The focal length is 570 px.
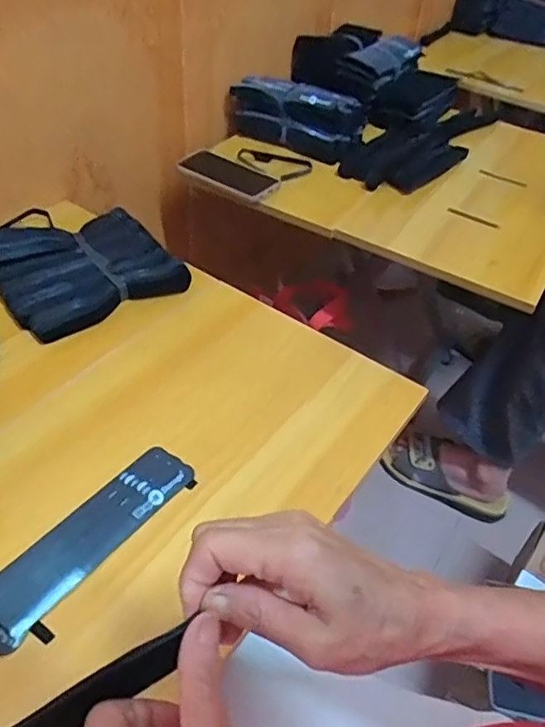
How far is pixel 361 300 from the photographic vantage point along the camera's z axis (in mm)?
1258

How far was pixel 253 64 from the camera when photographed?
3.816 feet

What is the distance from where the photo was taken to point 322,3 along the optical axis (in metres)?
1.110

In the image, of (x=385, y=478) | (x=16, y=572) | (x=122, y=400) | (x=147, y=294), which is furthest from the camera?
(x=385, y=478)

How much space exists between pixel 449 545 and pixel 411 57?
3.087 feet

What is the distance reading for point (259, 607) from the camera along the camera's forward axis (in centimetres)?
25.3

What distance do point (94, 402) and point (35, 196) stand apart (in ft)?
1.249

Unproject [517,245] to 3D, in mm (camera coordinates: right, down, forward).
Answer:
(416, -201, 967)

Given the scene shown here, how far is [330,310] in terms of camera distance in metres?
1.005

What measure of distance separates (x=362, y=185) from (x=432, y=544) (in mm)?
650

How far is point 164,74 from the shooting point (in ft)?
2.920

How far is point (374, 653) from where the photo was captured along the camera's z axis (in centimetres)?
24.7

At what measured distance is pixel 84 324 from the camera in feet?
2.140

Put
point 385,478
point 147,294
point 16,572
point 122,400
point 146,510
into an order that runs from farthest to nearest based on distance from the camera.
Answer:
point 385,478 > point 147,294 > point 122,400 > point 146,510 > point 16,572

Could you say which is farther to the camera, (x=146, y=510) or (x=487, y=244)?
(x=487, y=244)

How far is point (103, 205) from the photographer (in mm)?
914

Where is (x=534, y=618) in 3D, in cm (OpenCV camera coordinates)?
(13.7, 13.3, 29.6)

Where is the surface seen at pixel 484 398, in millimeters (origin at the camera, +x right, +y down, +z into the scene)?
(351, 58, 942)

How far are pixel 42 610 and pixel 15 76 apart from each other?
644 millimetres

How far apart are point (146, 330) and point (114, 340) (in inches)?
1.48

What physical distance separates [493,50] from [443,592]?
1823 mm

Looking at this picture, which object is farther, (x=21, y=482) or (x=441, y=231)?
(x=441, y=231)
